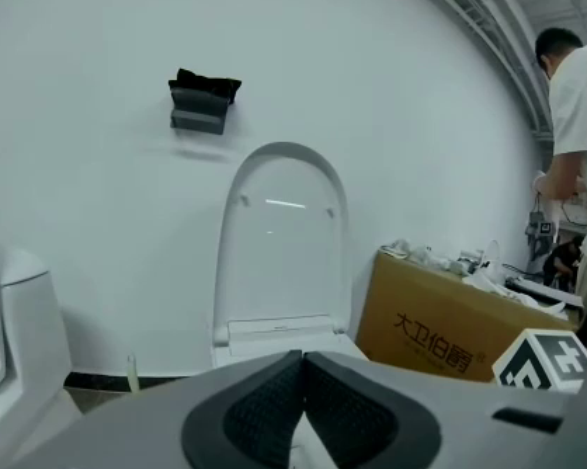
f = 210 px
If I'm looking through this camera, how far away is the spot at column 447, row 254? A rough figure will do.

1.20 meters.

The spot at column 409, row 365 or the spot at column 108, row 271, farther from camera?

The spot at column 409, row 365.

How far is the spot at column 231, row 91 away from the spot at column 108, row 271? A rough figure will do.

0.69 meters.

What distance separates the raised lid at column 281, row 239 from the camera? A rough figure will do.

0.58 meters.

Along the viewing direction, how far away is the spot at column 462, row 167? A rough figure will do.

1.16 meters.

